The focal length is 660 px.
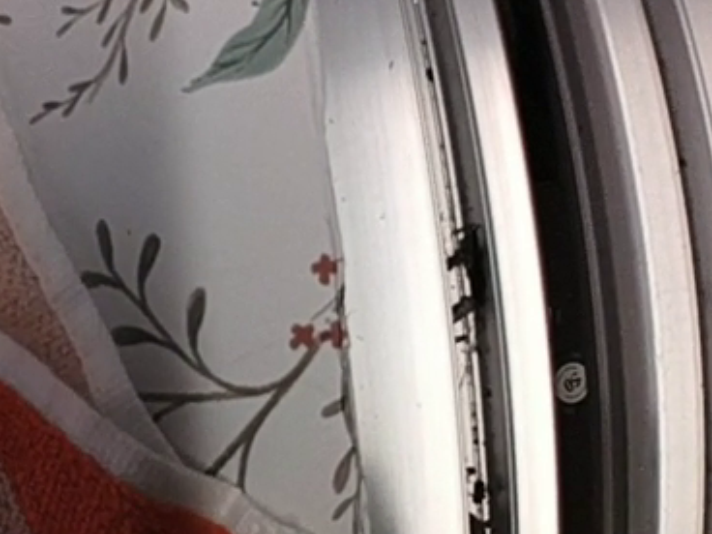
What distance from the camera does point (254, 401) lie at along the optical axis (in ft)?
0.32

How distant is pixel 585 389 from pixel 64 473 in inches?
3.36

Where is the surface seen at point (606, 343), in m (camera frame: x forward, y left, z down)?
(0.106, -0.043, 0.013)

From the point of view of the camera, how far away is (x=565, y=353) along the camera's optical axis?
0.352 ft

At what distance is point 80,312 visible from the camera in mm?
95

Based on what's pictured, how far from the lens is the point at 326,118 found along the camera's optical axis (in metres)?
0.10

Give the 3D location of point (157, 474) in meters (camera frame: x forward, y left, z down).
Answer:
(0.092, 0.029, 0.031)

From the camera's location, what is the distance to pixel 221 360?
9.8 centimetres

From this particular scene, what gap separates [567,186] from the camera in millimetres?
108

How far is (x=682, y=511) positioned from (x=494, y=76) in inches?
3.20

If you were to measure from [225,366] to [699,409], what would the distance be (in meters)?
0.08

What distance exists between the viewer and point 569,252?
0.11 m

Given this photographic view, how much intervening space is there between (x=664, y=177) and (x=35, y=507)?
115 millimetres

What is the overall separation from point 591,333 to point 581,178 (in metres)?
0.03

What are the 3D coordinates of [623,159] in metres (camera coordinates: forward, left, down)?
(0.103, -0.045, -0.018)

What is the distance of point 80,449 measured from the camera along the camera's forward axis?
0.298 feet

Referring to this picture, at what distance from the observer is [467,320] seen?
103mm

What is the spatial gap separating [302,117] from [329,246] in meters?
0.02
